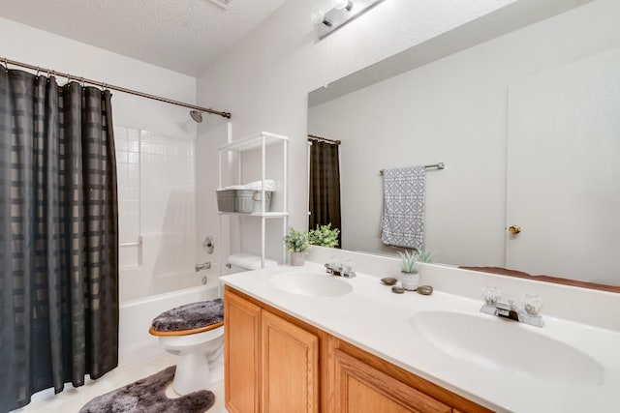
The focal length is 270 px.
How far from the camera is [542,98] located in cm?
85

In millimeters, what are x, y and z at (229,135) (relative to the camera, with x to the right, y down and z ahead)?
(-684, -598, 2244)

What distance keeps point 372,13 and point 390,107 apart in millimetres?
474

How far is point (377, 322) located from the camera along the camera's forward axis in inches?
31.3

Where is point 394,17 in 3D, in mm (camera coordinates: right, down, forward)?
(383, -854, 1200)

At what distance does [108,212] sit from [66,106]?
0.72 metres

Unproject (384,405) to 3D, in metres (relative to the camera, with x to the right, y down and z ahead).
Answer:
(0.18, 0.50, 0.66)

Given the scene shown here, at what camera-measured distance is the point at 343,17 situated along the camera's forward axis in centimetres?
138

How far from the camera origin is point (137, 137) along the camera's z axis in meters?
2.37

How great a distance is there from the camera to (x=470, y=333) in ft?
2.71

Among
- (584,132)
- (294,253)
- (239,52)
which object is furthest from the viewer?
(239,52)

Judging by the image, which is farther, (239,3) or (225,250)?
(225,250)

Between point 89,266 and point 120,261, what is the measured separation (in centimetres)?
63

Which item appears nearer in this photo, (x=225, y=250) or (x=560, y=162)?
(x=560, y=162)

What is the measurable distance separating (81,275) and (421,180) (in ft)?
6.74

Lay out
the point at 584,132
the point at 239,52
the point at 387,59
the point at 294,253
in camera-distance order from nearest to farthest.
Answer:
the point at 584,132 → the point at 387,59 → the point at 294,253 → the point at 239,52

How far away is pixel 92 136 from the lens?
5.70 feet

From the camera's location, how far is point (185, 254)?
2.65 metres

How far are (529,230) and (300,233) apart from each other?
1034 millimetres

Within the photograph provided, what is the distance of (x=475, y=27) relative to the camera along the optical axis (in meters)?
1.00

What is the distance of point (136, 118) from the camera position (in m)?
2.38

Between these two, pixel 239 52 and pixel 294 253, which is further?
pixel 239 52

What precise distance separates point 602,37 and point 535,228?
1.92 feet
